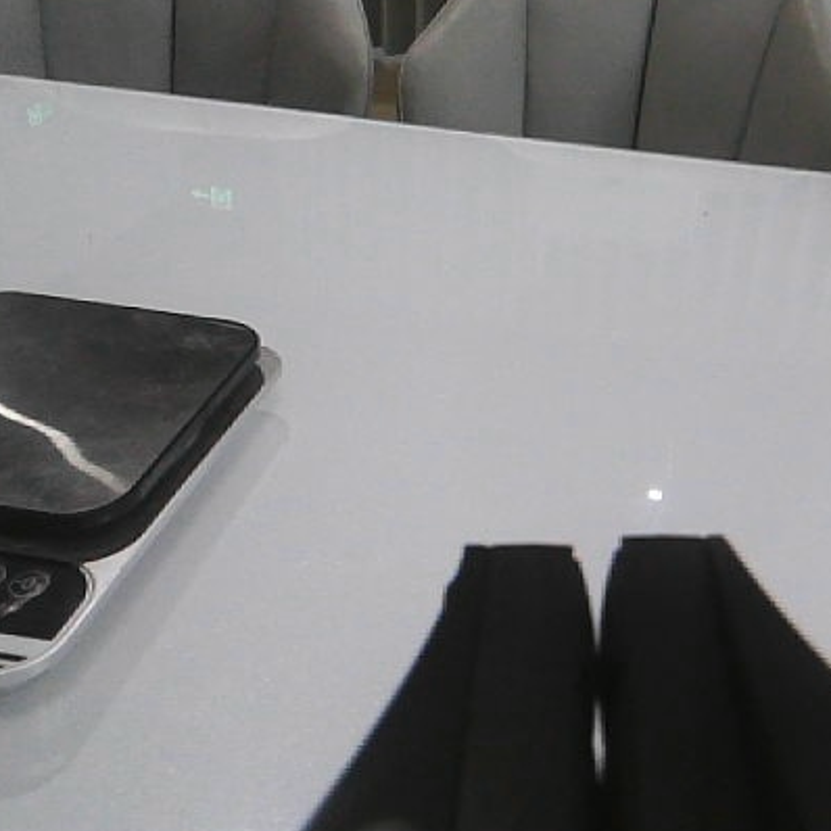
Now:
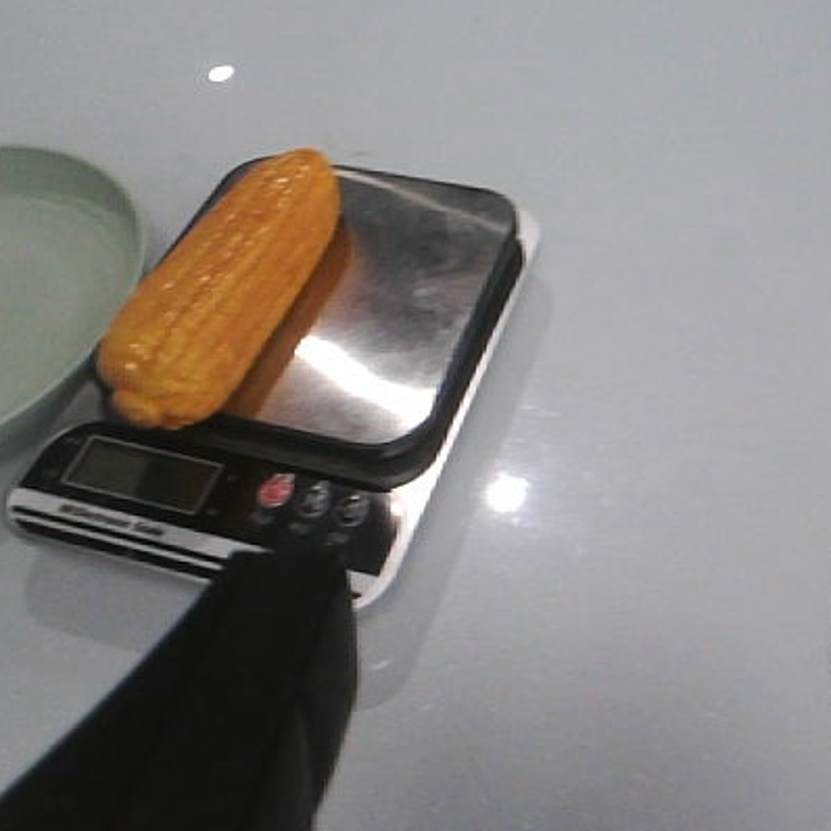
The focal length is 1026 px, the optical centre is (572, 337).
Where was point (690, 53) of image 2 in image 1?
[442, 261]
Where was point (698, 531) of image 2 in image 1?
[419, 615]
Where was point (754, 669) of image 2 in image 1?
hidden
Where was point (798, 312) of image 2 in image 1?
[531, 442]
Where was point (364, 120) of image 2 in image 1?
[113, 293]
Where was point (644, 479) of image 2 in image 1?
[367, 573]
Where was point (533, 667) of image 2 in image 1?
[222, 745]
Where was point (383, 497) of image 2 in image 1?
[69, 571]
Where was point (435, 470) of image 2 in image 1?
[135, 551]
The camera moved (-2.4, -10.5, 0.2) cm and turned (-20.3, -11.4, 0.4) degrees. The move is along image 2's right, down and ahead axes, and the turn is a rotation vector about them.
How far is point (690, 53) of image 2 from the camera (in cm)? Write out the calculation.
Same point in image 1: (442, 261)
Lens distortion: small
Corrected for the turn = (442, 261) rotated by (20.3, 11.4, -0.4) degrees = (645, -131)
Disparity in y = -131 − 53 = -184 px
Pixels from centre = -131 − 337 = -468 px
Depth = (focal length × move down − pixels from centre × move ahead) ÷ disparity = (1026 × (-10.5) − (-468) × 0.2) ÷ (-184) = (-10773 − (-93.6)) ÷ (-184) = -10679.4 ÷ (-184) = 58.0 cm
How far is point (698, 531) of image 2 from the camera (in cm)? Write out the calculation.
Same point in image 1: (419, 615)
Lens distortion: small
Corrected for the turn = (419, 615) rotated by (20.3, 11.4, -0.4) degrees = (629, 243)
Disparity in y = 243 − 531 = -288 px
Pixels from centre = 243 − 337 = -94 px
Depth = (focal length × move down − pixels from centre × move ahead) ÷ disparity = (1026 × (-10.5) − (-94) × 0.2) ÷ (-288) = (-10773 − (-18.8)) ÷ (-288) = -10754.2 ÷ (-288) = 37.3 cm
